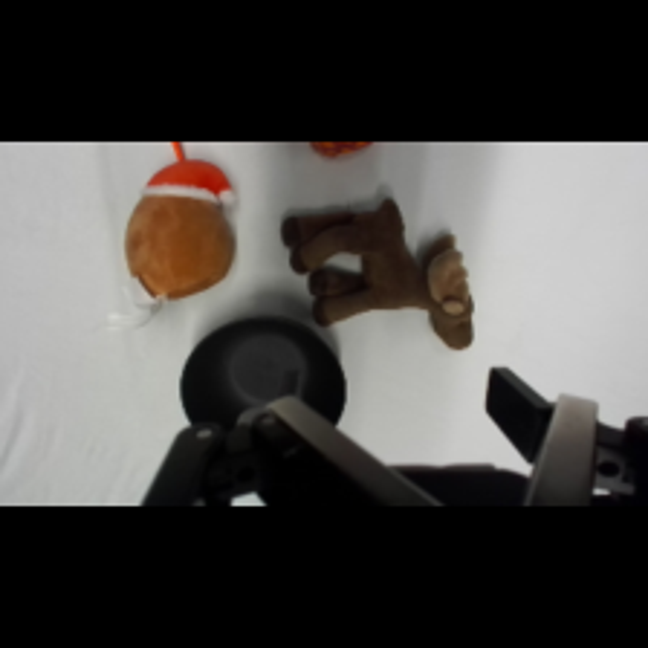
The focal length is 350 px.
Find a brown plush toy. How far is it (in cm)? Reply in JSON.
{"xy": [383, 276], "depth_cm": 35.8}
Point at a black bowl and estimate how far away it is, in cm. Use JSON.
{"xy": [264, 368], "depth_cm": 42.5}
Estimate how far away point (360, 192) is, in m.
0.37
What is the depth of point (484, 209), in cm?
39.0
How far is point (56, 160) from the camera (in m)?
0.34
